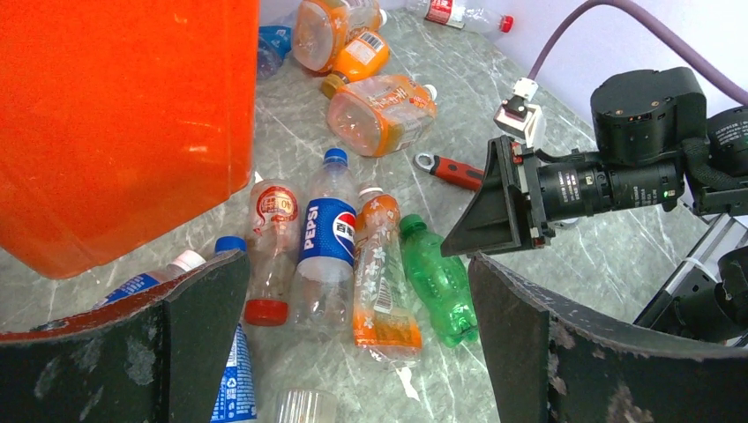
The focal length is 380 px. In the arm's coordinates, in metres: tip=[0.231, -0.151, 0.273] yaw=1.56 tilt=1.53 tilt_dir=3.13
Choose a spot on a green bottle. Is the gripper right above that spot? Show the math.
Green bottle: at (435, 272)
Spot straight below the gripper: (307, 384)
Gap right in the picture ≈ 0.121 m
Gap up in the picture ≈ 0.118 m
Picture right, in the arm's axes = (cos(yaw), sin(yaw)) = (cos(1.56), sin(1.56)) = (0.011, 1.000)
Picture up, in the arm's axes = (-sin(yaw), cos(yaw)) = (-1.000, 0.011)
Move = gap right × picture right + gap up × picture up = 0.121 × (0.011, 1.000) + 0.118 × (-1.000, 0.011) = (-0.117, 0.122) m
Goal = tip + move = (0.231, -0.151) + (-0.117, 0.122) = (0.114, -0.029) m
Distance to move = √((-0.117)² + 0.122²) = 0.169 m
Lined up (within 0.02 m)? 0.169 ≥ 0.02, so no
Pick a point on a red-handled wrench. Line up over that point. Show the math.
Red-handled wrench: at (447, 169)
Spot straight below the gripper: (307, 384)
Gap right in the picture ≈ 0.167 m
Gap up in the picture ≈ 0.305 m
Picture right, in the arm's axes = (cos(yaw), sin(yaw)) = (cos(1.56), sin(1.56)) = (0.011, 1.000)
Picture up, in the arm's axes = (-sin(yaw), cos(yaw)) = (-1.000, 0.011)
Move = gap right × picture right + gap up × picture up = 0.167 × (0.011, 1.000) + 0.305 × (-1.000, 0.011) = (-0.303, 0.170) m
Goal = tip + move = (0.231, -0.151) + (-0.303, 0.170) = (-0.072, 0.019) m
Distance to move = √((-0.303)² + 0.170²) = 0.347 m
Lined up before moving (within 0.02 m)? 0.347 ≥ 0.02, so no
